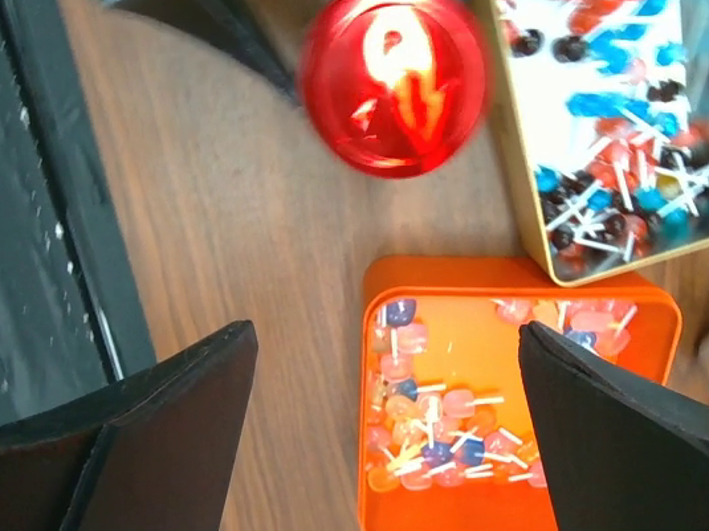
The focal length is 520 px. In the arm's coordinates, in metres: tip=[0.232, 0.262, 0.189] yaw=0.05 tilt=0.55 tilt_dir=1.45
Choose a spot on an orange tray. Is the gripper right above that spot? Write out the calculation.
Orange tray: at (472, 352)
Spot straight below the gripper: (357, 202)
Offset right in the picture: about 0.076 m
Offset up in the picture: about -0.106 m
Picture right, in the arm's axes = (cos(yaw), sin(yaw)) = (cos(0.05), sin(0.05)) = (0.999, 0.050)
Picture up, in the arm's axes = (-sin(yaw), cos(yaw)) = (-0.050, 0.999)
Move = offset right * picture right + offset up * picture up = 0.076 * (0.999, 0.050) + (-0.106) * (-0.050, 0.999) = (0.081, -0.102) m
Goal = tip + move = (0.232, 0.262) + (0.081, -0.102) = (0.313, 0.160) m
Distance to move = sqrt(0.081^2 + (-0.102)^2) = 0.130 m
Lined up (within 0.02 m)? 0.130 >= 0.02, so no
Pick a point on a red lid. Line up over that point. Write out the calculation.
Red lid: at (395, 74)
Spot straight below the gripper: (357, 202)
Offset right in the picture: about 0.008 m
Offset up in the picture: about 0.071 m
Picture right, in the arm's axes = (cos(yaw), sin(yaw)) = (cos(0.05), sin(0.05)) = (0.999, 0.050)
Picture up, in the arm's axes = (-sin(yaw), cos(yaw)) = (-0.050, 0.999)
Move = offset right * picture right + offset up * picture up = 0.008 * (0.999, 0.050) + 0.071 * (-0.050, 0.999) = (0.004, 0.071) m
Goal = tip + move = (0.232, 0.262) + (0.004, 0.071) = (0.236, 0.333) m
Distance to move = sqrt(0.004^2 + 0.071^2) = 0.071 m
Already lined up (within 0.02 m)? 0.071 >= 0.02, so no
